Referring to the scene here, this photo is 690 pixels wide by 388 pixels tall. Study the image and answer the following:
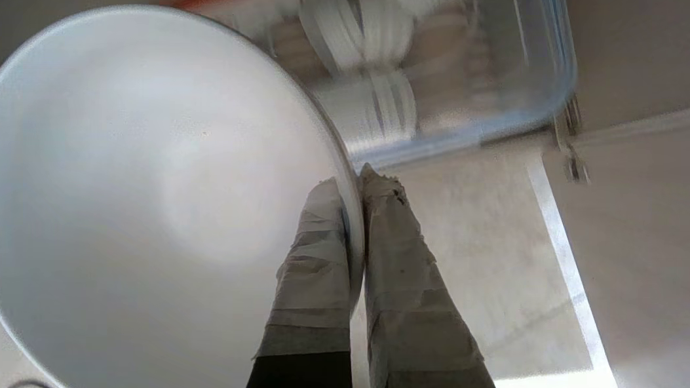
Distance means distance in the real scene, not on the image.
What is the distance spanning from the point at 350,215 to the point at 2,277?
0.102 meters

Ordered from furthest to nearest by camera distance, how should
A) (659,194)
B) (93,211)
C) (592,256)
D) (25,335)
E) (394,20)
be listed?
(592,256) → (394,20) → (659,194) → (93,211) → (25,335)

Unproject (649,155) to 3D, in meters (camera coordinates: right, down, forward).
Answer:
(0.223, -0.028, 0.325)

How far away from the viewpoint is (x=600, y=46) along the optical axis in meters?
0.357

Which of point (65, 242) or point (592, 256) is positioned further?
point (592, 256)

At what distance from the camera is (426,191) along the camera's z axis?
67.6 cm

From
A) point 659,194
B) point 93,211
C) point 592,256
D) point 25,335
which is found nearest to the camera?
point 25,335

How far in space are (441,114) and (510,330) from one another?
0.429 meters

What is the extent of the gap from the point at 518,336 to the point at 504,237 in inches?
6.07

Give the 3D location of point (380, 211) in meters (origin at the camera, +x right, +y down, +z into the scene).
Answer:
(0.008, 0.004, 0.103)

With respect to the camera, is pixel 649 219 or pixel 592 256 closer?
pixel 649 219

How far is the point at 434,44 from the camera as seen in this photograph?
418 mm

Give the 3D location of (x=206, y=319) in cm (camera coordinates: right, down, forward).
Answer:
(-4.8, 4.4, 14.3)

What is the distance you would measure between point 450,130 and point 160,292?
0.289 m

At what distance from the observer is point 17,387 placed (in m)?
0.832

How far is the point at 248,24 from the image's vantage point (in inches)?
16.69

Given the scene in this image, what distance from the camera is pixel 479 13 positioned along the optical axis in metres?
0.415

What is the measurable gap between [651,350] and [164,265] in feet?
1.620

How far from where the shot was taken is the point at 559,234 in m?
0.643

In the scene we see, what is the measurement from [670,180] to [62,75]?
0.360 metres

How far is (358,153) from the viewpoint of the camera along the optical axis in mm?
391

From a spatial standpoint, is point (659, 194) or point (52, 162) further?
point (659, 194)

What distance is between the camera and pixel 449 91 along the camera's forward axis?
39.0 centimetres
